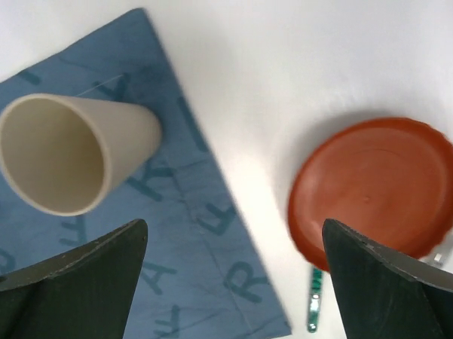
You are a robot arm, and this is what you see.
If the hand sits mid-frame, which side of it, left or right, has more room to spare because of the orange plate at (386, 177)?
left
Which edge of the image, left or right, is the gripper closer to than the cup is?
right
